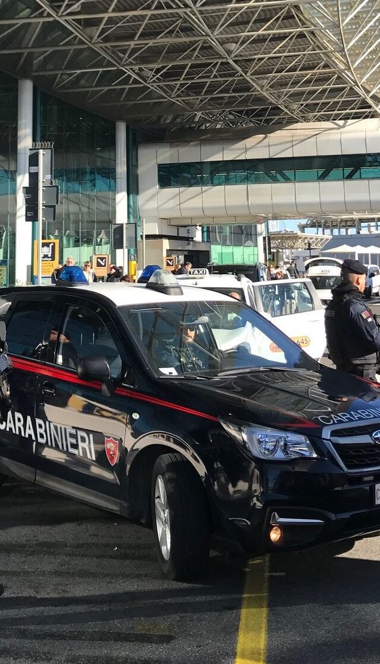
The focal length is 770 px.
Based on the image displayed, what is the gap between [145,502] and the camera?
15.1 ft

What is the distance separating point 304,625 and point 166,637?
68 cm

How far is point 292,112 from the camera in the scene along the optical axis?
44487mm

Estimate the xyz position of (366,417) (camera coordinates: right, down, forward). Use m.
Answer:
(0.99, 0.48, 4.30)

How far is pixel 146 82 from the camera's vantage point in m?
36.0

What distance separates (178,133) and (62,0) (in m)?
20.7

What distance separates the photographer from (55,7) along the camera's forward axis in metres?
28.9

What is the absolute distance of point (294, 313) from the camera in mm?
11621

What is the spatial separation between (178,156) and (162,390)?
1729 inches

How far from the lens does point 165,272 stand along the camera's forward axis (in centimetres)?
600

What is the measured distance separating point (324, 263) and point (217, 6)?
49.9 ft

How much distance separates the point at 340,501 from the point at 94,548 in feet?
6.00

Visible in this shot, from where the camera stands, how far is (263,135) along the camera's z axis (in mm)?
46824

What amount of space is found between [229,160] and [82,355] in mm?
43075

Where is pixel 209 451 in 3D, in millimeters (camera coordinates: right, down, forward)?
(104, 639, 4118)

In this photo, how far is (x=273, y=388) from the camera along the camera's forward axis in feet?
15.3

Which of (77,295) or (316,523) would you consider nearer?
(316,523)

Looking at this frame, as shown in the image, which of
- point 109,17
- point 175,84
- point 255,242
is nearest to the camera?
point 109,17

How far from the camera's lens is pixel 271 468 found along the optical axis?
12.9 ft

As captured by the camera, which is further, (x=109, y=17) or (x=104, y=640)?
(x=109, y=17)

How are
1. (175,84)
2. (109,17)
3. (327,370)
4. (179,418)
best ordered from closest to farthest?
1. (179,418)
2. (327,370)
3. (109,17)
4. (175,84)

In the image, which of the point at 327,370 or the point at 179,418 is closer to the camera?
the point at 179,418

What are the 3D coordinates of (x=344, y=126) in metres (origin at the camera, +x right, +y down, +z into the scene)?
(9.17, -12.20, 45.80)
